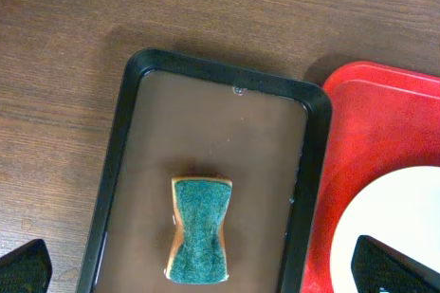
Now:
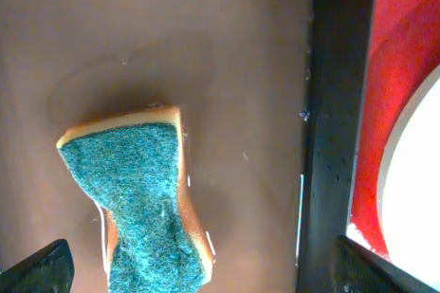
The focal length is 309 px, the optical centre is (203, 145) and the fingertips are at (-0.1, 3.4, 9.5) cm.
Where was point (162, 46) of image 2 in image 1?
[228, 152]
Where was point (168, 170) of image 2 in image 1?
[221, 207]
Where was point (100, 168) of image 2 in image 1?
[191, 196]
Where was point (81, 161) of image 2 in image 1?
[183, 191]
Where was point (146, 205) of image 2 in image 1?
[206, 223]
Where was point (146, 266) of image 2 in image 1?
[197, 257]
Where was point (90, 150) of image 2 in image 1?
[190, 186]
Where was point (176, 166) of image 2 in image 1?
[225, 207]
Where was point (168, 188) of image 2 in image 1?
[218, 218]
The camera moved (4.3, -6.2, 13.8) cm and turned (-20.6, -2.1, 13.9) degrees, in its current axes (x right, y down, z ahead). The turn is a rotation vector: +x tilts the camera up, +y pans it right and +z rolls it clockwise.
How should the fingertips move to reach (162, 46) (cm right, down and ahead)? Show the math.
Same point in image 1: (228, 152)
Lens distortion: small
With the camera's turn undone = (228, 152) rotated by (20.6, 2.1, -13.9) degrees = (228, 29)
Disparity in x = 228 - 162 = 66 px
Pixels from centre = 228 - 203 = 25 px
Depth = (focal length × move right - pixels from centre × move ahead) / disparity = (309 × 4.3 - 25 × 13.8) / 66 = (1328.7 - 345) / 66 = 983.7 / 66 = 14.9 cm
Right of the camera = (x - centre x) × depth / focal length = (162 - 203) × 14.9 / 309 = -2.0 cm
Down from the camera = (y - centre y) × depth / focal length = (46 - 145) × 14.9 / 309 = -4.8 cm
Offset = (right, down, depth) - fingertips = (-2.0, -4.8, 14.9) - (-0.1, 3.4, 9.5) = (-1.9, -8.2, 5.4) cm
If I closed now, would that point be between the fingertips? no
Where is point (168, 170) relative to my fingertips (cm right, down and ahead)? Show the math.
Same point in image 1: (221, 207)
Lens distortion: small
With the camera's turn undone = (221, 207) rotated by (20.6, 2.1, -13.9) degrees = (233, 88)
Disparity in y = 88 - 170 = -82 px
Pixels from centre = 88 - 145 = -57 px
Depth = (focal length × move down - pixels from centre × move ahead) / disparity = (309 × (-6.2) - (-57) × 13.8) / (-82) = (-1915.8 - (-786.6)) / (-82) = -1129.2 / (-82) = 13.8 cm
Right of the camera = (x - centre x) × depth / focal length = (168 - 203) × 13.8 / 309 = -1.6 cm
Down from the camera = (y - centre y) × depth / focal length = (170 - 145) × 13.8 / 309 = 1.1 cm
Offset = (right, down, depth) - fingertips = (-1.6, 1.1, 13.8) - (-0.1, 3.4, 9.5) = (-1.5, -2.3, 4.3) cm
If I closed now, would that point be between the fingertips? no
